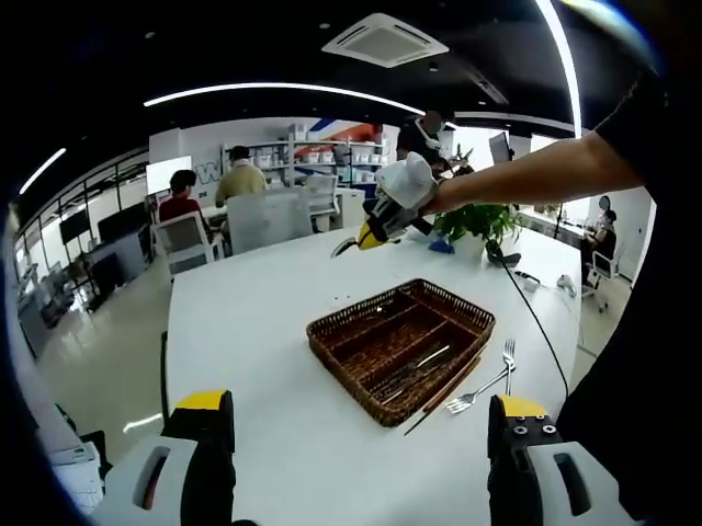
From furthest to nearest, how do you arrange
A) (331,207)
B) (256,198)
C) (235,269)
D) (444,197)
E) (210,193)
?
(210,193)
(331,207)
(256,198)
(235,269)
(444,197)

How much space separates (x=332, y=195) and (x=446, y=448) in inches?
120.87

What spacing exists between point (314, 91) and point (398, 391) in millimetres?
5280

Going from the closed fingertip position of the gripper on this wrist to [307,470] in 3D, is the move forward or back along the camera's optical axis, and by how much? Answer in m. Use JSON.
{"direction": "forward", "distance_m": 0.105}

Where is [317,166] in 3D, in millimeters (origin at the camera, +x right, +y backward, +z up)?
(-1092, -4819, 2770)

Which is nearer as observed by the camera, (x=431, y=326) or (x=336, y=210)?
(x=431, y=326)

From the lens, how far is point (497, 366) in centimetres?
39.7

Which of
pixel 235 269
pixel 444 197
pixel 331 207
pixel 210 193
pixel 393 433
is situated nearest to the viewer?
pixel 393 433

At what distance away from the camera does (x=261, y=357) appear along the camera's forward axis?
1.368ft

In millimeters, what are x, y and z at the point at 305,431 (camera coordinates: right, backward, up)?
(-88, -288, -219)

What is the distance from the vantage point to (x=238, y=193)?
1851 mm

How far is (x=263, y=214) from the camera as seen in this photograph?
110.1 cm

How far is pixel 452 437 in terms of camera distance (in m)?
0.274

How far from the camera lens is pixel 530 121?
2.974 meters

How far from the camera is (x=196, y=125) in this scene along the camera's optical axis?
309.8cm

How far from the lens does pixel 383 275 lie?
0.753 meters

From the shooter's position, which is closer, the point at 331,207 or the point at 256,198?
the point at 256,198

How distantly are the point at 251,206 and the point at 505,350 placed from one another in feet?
4.058

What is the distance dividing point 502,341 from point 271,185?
5331 mm

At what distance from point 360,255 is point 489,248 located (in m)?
0.548

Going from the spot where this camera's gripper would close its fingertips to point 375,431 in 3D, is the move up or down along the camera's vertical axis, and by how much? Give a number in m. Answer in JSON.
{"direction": "down", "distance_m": 0.167}

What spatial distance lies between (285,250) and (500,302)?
853mm

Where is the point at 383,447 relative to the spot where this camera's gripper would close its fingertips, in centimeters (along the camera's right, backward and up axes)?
(3.0, -14.4, -18.1)

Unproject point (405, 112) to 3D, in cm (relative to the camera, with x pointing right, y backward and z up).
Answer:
(105.9, -469.8, 446.0)

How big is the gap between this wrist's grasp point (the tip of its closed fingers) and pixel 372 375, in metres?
0.256

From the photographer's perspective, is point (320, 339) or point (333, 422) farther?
point (320, 339)

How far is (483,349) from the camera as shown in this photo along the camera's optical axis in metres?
0.445
